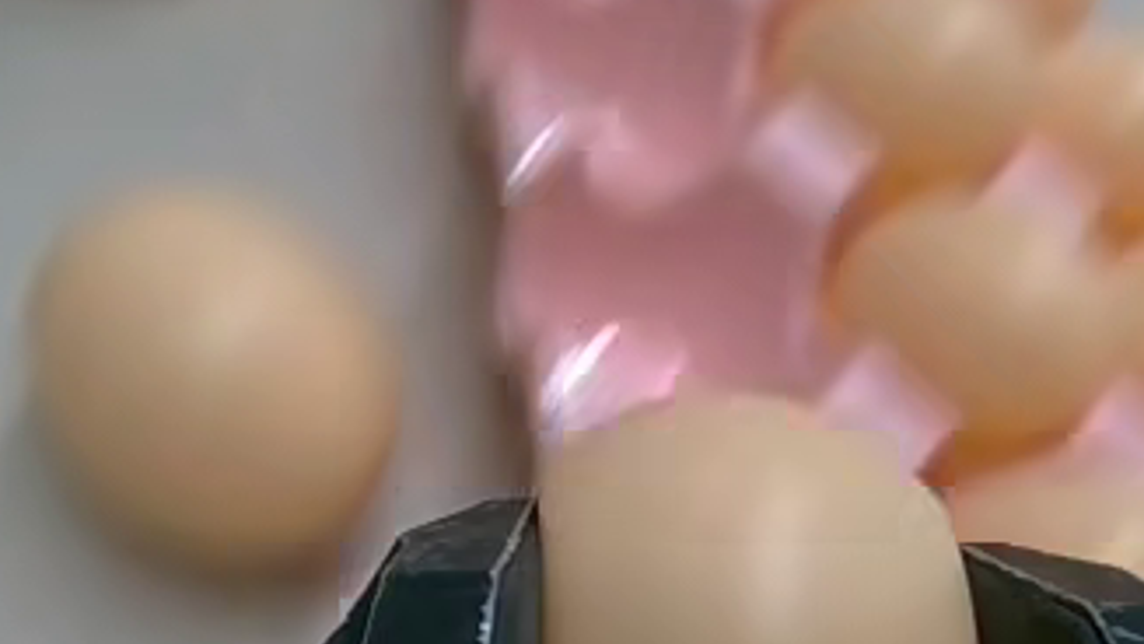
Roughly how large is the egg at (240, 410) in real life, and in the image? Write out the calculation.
Actual span ≈ 4.9 cm
Opposite edges: (65, 235), (352, 522)
Apparent span = √((352 − 65)² + (522 − 235)²) = 406 px
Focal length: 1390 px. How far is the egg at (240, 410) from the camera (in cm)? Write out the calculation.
Depth = focal length × actual span ÷ apparent span = 1390 × 4.9 ÷ 406 = 16.8 cm
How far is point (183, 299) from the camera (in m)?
0.16
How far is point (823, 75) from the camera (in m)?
0.22
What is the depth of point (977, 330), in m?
0.20
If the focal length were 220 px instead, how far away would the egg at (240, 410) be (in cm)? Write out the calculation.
Depth = focal length × actual span ÷ apparent span = 220 × 4.9 ÷ 406 = 2.7 cm
